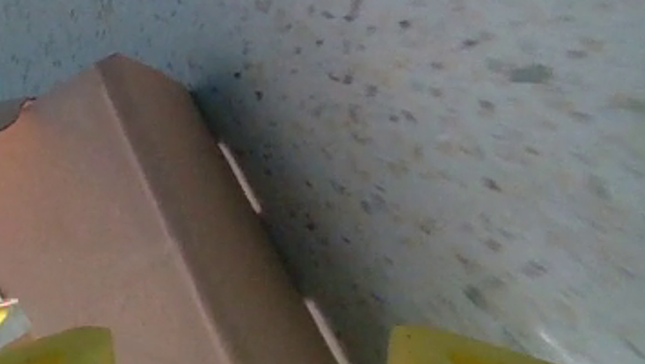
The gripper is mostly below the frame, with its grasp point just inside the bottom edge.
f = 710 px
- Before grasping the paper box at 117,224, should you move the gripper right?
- No.
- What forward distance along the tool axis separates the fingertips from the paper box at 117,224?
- 0.049 meters.
